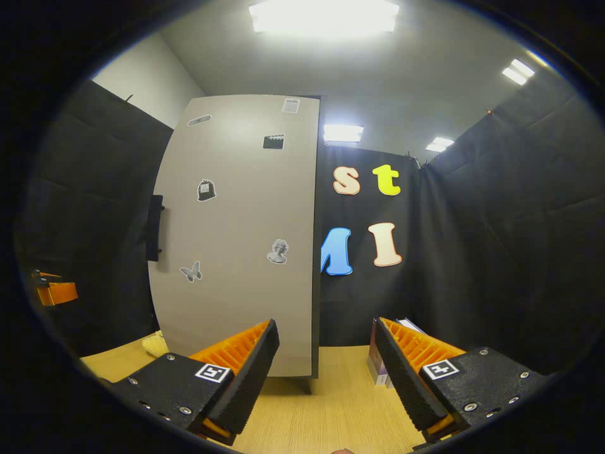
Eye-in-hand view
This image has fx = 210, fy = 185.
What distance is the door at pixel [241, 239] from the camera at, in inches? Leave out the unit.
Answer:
14.4
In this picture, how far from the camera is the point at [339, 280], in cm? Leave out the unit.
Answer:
101.6
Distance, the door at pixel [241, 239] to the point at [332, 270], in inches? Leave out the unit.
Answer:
30.0
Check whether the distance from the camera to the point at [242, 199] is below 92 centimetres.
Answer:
Yes.
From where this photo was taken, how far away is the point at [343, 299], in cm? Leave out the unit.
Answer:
97.8
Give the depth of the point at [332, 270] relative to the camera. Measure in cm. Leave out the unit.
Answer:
103.8
